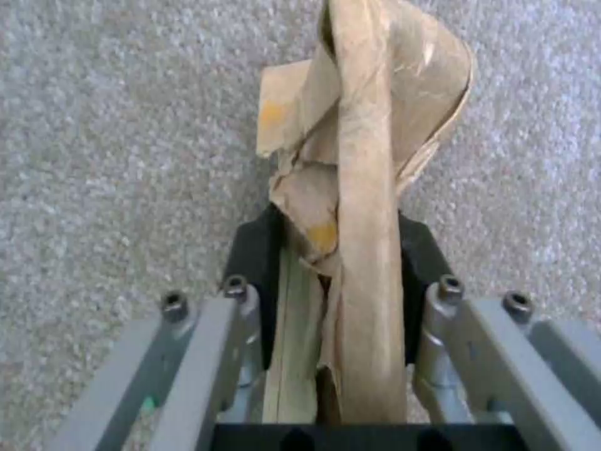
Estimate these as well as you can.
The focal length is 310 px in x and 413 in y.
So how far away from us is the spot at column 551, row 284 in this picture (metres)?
0.149 m
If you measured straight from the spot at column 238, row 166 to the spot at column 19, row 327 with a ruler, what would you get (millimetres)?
86 mm
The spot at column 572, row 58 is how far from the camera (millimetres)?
151 mm
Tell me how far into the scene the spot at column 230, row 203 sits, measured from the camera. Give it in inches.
4.5 in
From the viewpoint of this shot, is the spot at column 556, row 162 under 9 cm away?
No
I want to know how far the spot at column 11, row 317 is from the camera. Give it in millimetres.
105 mm
